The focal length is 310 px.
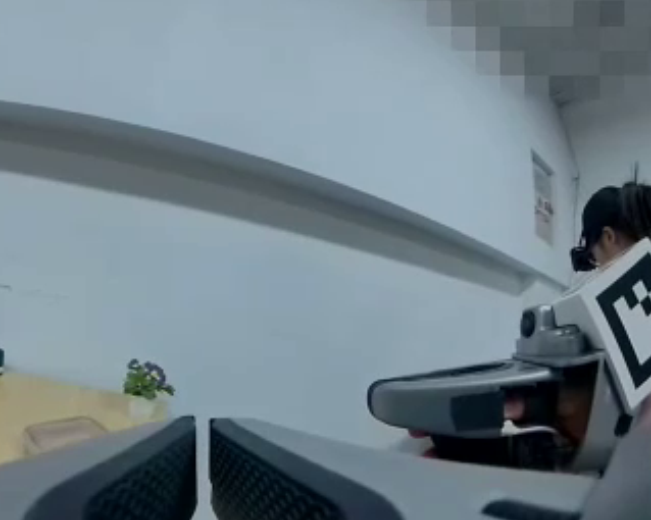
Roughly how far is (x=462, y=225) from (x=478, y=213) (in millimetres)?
178

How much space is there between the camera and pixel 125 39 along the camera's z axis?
2.046ft

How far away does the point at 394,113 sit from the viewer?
1.210 meters

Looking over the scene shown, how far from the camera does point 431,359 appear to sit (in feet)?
5.012

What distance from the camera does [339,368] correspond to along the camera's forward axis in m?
1.195

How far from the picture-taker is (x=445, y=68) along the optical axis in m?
1.509

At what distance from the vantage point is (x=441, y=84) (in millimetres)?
1456

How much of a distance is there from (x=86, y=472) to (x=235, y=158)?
91.5 centimetres

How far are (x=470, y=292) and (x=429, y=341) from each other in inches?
16.48

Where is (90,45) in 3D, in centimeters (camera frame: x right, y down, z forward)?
(-56.8, -60.7, 56.6)

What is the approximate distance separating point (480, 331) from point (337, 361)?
1.041 meters

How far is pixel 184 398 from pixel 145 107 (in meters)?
0.876

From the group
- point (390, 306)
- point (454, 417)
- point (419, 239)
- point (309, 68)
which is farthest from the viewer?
point (419, 239)

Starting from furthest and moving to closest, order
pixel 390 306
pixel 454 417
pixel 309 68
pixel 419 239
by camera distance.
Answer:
pixel 419 239 > pixel 390 306 > pixel 309 68 > pixel 454 417

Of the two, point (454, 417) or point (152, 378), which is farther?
point (152, 378)

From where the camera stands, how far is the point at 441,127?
140.2cm

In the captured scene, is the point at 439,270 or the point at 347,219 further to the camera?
the point at 439,270

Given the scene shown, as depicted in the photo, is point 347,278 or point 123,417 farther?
point 347,278

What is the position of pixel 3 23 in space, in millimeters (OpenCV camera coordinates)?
(-792, -703, 407)

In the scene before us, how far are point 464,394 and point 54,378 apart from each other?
955 millimetres

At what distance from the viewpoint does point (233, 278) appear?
0.949 meters

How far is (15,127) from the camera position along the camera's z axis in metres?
0.546

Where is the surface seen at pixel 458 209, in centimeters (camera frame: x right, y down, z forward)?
(59.2, -22.0, 142.8)
